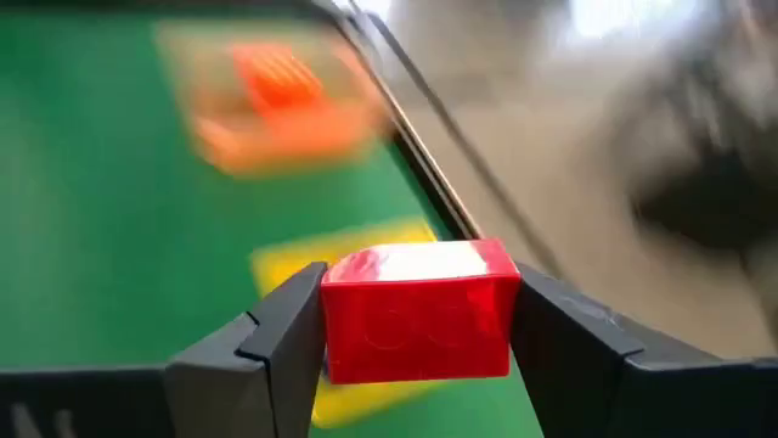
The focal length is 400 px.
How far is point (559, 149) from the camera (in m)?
2.465
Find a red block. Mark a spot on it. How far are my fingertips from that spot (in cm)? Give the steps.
Where the fingertips would meet: at (425, 287), depth ≈ 10.9 cm
Red block: at (418, 312), depth ≈ 9.1 cm
Forward = object depth - fingertip depth = 9.1 - 10.9 = -1.8 cm
Right of the fingertips ≈ -0.3 cm
Down from the fingertips ≈ 0.3 cm
Distance = √(forward² + right² + down²) = √((-1.8)² + (-0.3)² + 0.3²) = 1.8 cm
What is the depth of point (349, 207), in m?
0.422
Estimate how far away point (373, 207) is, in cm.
43.6
